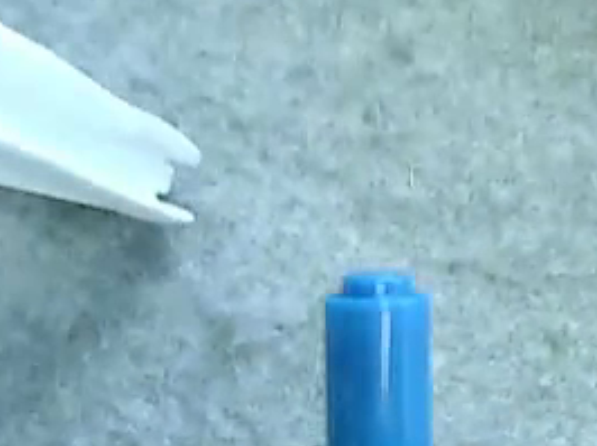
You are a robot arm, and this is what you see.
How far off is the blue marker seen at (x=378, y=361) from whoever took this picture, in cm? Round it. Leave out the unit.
12
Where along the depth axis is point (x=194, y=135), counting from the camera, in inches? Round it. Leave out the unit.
11
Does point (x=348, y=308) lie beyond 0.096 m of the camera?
yep
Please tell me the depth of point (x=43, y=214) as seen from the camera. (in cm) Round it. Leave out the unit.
26
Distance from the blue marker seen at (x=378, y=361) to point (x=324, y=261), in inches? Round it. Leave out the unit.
5
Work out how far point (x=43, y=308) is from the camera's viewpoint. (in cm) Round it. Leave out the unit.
25
